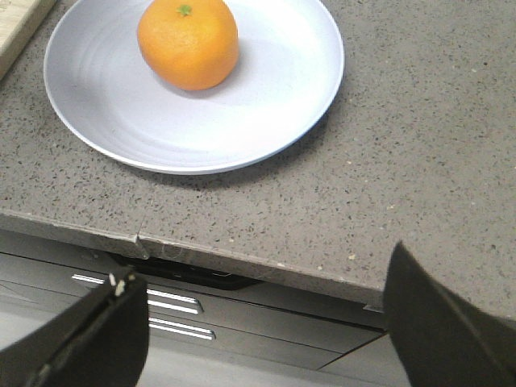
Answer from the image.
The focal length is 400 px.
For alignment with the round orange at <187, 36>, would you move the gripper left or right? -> Left
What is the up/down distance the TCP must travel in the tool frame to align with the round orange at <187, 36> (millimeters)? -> Up by 69 millimetres
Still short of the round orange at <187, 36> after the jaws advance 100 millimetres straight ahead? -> Yes
